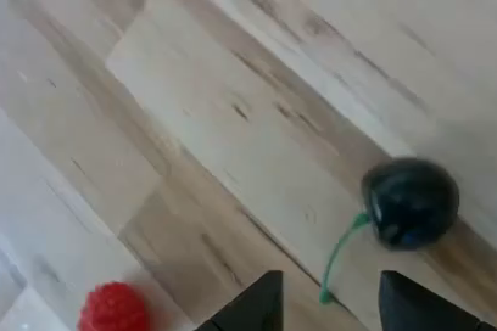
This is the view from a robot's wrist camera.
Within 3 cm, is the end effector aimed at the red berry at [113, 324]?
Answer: no
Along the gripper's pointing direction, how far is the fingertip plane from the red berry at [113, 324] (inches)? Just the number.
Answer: 0.6
